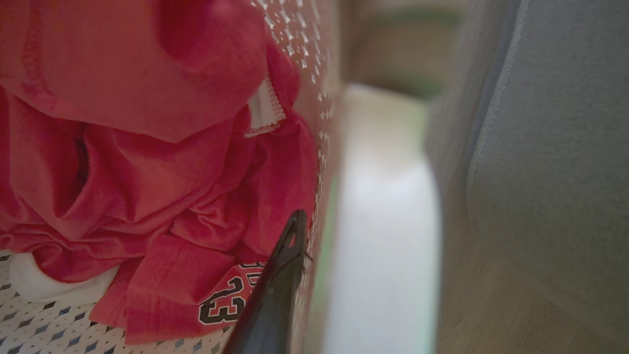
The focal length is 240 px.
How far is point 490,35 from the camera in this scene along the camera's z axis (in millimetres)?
341

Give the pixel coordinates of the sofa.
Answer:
[556, 147]

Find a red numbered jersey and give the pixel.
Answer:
(147, 147)

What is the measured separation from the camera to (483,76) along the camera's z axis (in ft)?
1.14

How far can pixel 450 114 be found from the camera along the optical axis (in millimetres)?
354

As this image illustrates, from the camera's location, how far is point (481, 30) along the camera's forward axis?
0.34 meters

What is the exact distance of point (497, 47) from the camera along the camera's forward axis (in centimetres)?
34.1
